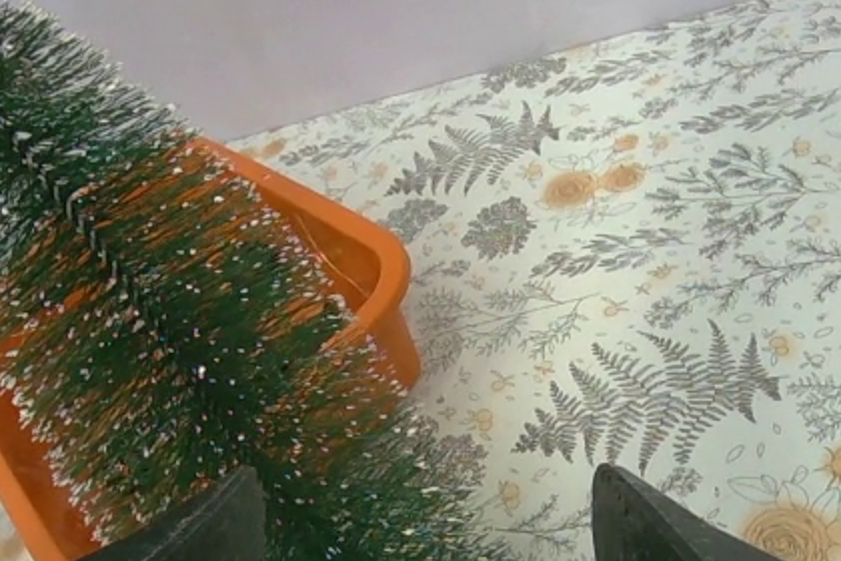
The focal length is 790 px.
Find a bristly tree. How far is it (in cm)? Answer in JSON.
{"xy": [159, 321], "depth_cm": 22.9}
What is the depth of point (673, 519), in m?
0.113
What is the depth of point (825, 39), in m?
0.573
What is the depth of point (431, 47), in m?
0.716
